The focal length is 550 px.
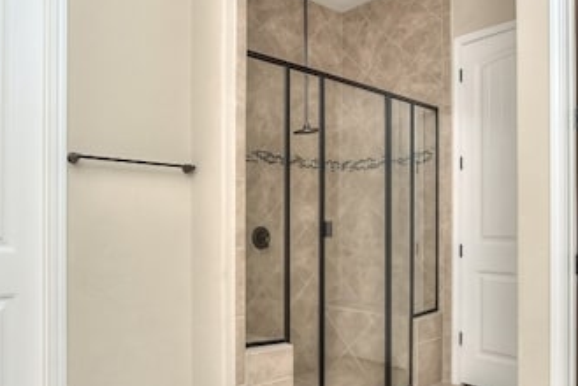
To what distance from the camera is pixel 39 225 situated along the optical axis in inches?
89.9

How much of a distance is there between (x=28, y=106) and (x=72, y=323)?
0.92 metres

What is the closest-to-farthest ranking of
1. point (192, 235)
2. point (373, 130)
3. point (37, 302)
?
point (37, 302)
point (192, 235)
point (373, 130)

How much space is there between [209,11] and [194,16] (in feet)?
0.46

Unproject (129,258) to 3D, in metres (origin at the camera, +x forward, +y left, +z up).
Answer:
(2.45, 0.72, -0.30)

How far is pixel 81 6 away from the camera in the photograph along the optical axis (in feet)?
7.76

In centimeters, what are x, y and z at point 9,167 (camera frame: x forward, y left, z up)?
(222, 113, 10)

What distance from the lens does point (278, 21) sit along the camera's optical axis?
4.09 meters

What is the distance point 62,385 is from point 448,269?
2.58 metres

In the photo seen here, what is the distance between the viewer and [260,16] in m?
3.97

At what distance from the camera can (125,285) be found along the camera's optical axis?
2.43 meters

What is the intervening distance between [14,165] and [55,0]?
2.30ft

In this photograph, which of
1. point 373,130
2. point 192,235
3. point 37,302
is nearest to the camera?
point 37,302

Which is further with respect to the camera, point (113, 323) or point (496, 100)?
point (496, 100)

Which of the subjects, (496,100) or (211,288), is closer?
(211,288)

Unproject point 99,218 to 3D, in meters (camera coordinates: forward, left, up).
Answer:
(2.36, 0.82, -0.11)

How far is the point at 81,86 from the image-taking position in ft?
7.68

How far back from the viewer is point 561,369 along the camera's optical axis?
2.14 metres

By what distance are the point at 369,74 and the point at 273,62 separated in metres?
1.68

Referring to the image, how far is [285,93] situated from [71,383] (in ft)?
5.61

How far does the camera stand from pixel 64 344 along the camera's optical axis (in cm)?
222

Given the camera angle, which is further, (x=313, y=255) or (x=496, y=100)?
(x=496, y=100)

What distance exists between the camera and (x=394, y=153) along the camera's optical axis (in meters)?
3.54
